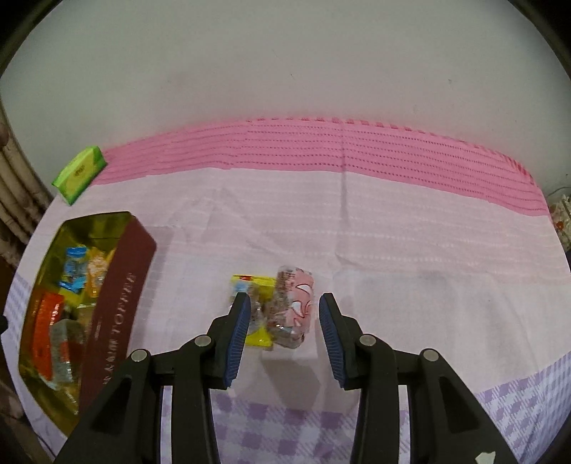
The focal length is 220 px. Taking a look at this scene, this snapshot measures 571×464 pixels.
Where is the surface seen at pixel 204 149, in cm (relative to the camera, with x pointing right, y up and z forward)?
(-12.6, 14.5, 30.6)

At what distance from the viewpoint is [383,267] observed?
17.3cm

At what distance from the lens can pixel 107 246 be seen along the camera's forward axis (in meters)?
0.212

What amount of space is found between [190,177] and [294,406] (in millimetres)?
282

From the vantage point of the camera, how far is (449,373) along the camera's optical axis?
0.165ft

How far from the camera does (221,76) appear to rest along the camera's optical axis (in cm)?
27.7

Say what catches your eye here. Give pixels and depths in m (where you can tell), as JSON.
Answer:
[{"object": "maroon outer wall", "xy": [117, 286], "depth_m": 0.145}, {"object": "yellow packet", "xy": [258, 286], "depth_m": 0.153}, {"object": "pink packet", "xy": [297, 306], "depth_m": 0.132}, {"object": "green box", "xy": [79, 174]}, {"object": "pink-and-lilac cloth", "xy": [393, 250], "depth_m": 0.181}]

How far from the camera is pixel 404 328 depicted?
5.62 inches

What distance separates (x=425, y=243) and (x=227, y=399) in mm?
218

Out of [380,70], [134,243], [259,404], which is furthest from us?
[380,70]

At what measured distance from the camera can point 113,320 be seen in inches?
5.27

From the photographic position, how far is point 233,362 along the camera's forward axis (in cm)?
7.4

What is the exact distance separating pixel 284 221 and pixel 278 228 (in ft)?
0.033

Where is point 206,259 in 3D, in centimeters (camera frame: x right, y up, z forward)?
(-7.2, -1.6, 19.3)

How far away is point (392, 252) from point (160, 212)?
0.260 m

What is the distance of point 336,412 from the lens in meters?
0.114

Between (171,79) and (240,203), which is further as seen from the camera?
(171,79)

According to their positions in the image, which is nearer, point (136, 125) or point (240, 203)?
point (240, 203)
